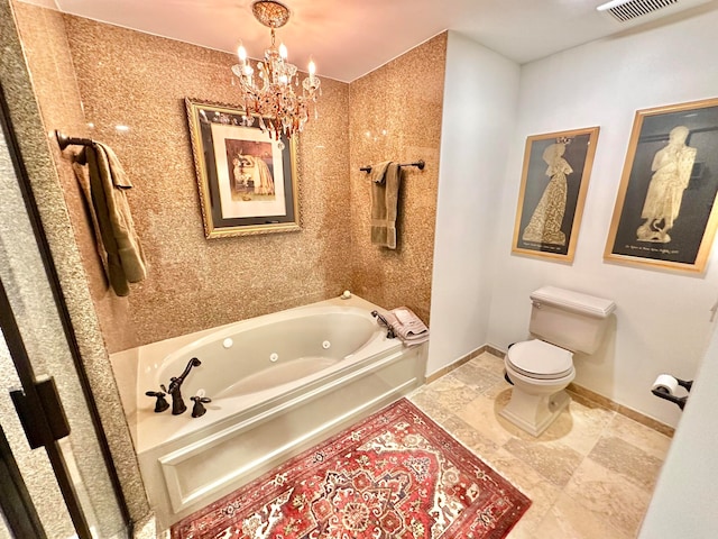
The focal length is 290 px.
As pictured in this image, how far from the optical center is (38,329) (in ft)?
2.51

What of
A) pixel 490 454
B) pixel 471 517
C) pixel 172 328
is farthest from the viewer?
pixel 172 328

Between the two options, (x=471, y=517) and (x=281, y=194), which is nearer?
(x=471, y=517)

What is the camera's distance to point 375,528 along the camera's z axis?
50.3 inches

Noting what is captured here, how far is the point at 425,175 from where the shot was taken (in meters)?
1.90

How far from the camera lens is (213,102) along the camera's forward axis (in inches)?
72.9

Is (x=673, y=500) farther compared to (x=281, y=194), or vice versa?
(x=281, y=194)

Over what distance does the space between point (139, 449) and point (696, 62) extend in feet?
10.2

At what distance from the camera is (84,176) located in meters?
1.19

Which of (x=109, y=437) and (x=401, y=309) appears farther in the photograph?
(x=401, y=309)

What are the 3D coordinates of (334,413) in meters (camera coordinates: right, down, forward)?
(-0.15, 0.88, 1.75)

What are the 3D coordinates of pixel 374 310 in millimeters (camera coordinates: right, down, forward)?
(129, 349, 2438)

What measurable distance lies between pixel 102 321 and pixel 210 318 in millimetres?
1127

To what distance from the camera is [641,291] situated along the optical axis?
1.72m

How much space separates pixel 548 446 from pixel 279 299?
82.5 inches

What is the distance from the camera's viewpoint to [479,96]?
1855mm

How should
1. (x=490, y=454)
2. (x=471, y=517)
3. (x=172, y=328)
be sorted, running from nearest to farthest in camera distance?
(x=471, y=517) < (x=490, y=454) < (x=172, y=328)

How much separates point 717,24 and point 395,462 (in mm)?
2668

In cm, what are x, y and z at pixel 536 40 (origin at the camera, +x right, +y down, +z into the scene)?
(106, -136, 171)

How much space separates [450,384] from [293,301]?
145cm

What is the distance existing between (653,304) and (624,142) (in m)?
0.97

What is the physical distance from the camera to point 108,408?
1020mm

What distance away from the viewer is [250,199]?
209 cm
